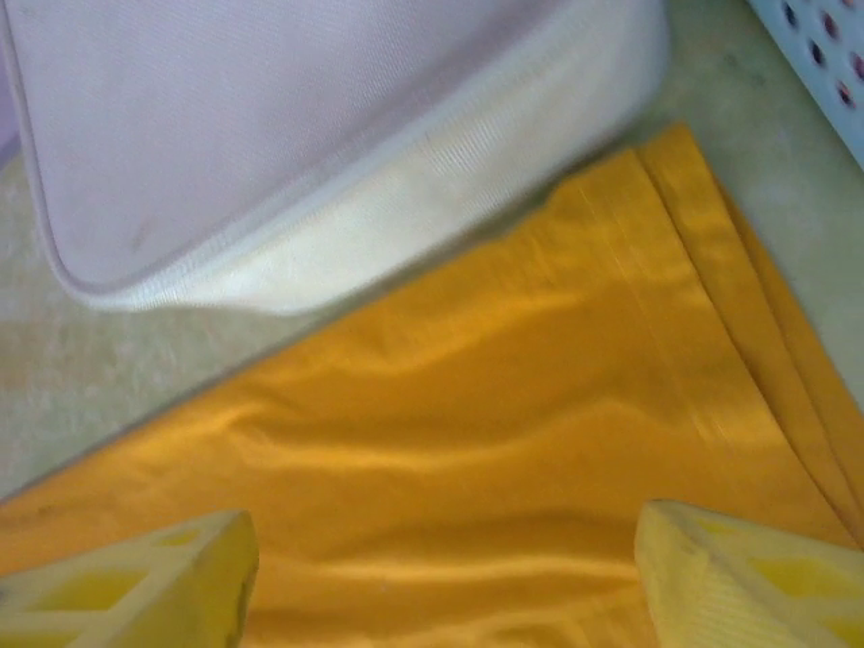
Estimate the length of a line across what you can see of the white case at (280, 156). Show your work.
Physical size ≈ 20.8 cm
Edge pixels: (26, 156), (577, 156)
Size in pixels = 577 - 26 = 551 px
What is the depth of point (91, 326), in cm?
32.6
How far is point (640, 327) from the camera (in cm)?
18.7
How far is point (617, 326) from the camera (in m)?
0.19
